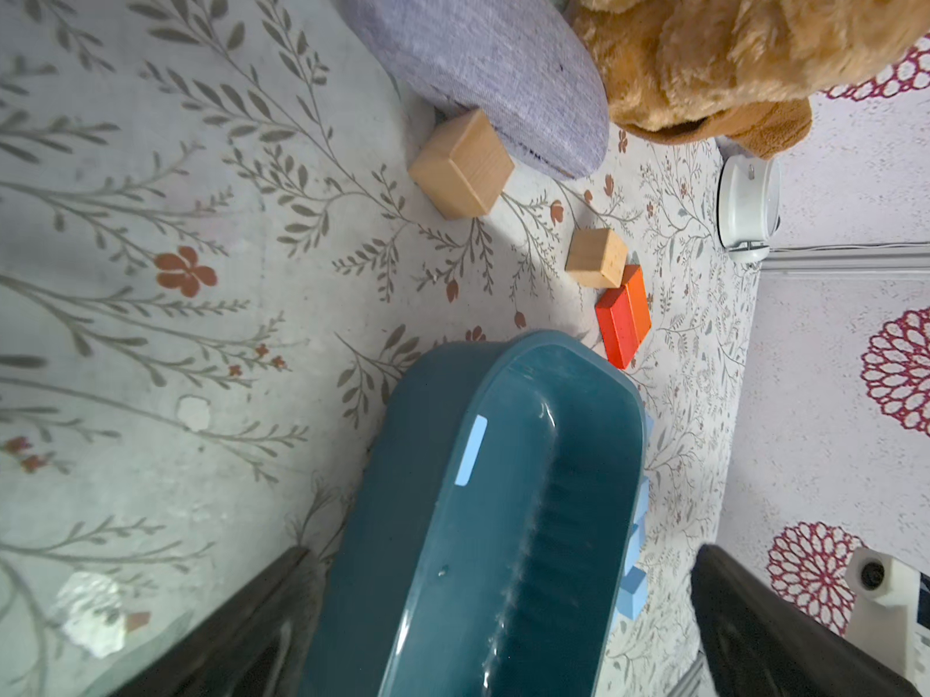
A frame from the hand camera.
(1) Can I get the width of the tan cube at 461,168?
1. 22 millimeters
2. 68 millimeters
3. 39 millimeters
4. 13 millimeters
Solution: 3. 39 millimeters
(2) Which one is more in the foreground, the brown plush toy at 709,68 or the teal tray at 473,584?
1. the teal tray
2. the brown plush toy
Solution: 2. the brown plush toy
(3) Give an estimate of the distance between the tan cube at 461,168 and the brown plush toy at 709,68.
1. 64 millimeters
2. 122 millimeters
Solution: 2. 122 millimeters
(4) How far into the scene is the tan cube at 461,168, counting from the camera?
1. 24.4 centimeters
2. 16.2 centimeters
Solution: 2. 16.2 centimeters
